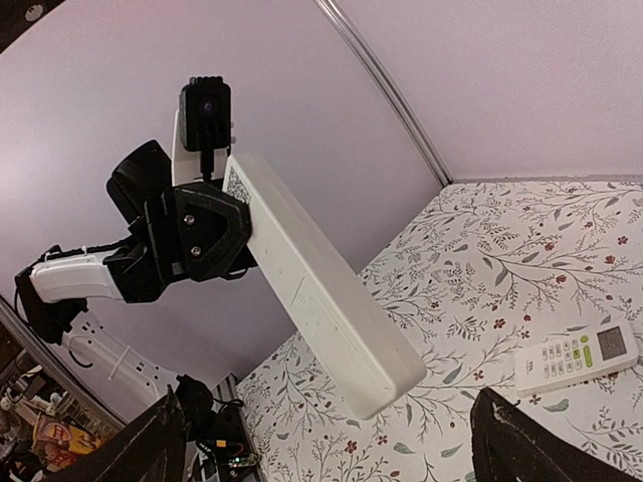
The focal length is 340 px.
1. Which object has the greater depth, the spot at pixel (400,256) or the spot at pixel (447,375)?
spot at pixel (400,256)
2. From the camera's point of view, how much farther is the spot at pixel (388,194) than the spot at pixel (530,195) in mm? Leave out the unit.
267
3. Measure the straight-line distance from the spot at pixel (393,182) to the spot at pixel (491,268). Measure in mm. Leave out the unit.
398
